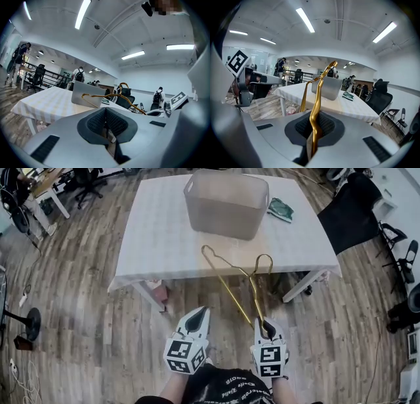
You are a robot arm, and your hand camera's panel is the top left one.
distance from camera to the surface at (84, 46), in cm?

~284.5cm

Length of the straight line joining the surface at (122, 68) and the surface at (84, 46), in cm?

~375.2cm

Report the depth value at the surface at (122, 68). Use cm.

~466.8cm

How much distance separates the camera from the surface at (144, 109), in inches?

~98.0in

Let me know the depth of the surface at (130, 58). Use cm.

~332.2cm

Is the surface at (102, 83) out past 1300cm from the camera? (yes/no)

No

